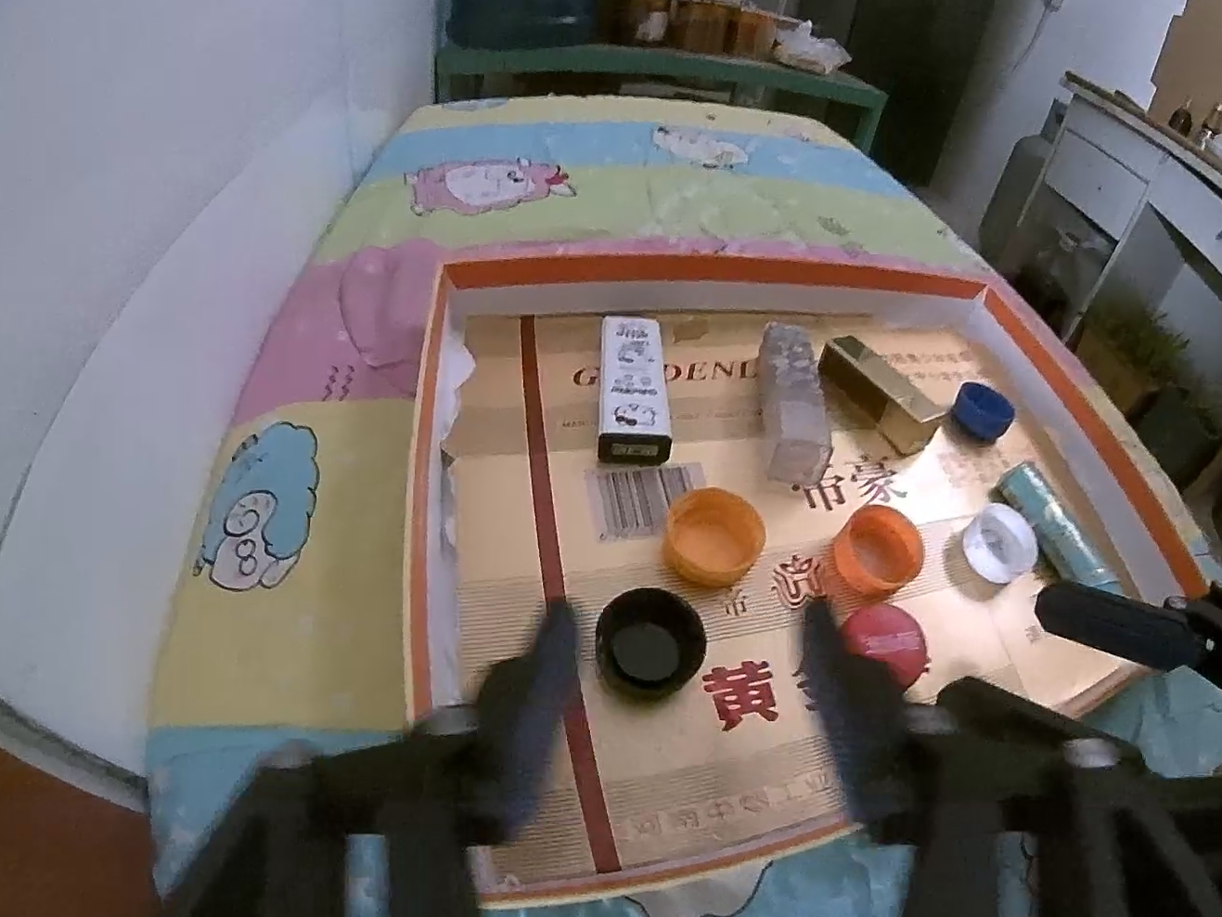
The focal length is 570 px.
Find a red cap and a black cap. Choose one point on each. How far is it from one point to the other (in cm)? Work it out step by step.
Red cap: at (881, 638), depth ≈ 15.8 cm
Black cap: at (650, 641), depth ≈ 15.3 cm
Offset across the image ≈ 6.8 cm
Depth offset = 15.8 - 15.3 = 0.5 cm
Distance = √(offset across the image² + depth offset²) = √(6.8² + 0.5²) = 6.8 cm
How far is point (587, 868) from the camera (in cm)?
11.5
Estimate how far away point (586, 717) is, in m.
0.142
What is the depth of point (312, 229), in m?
0.283
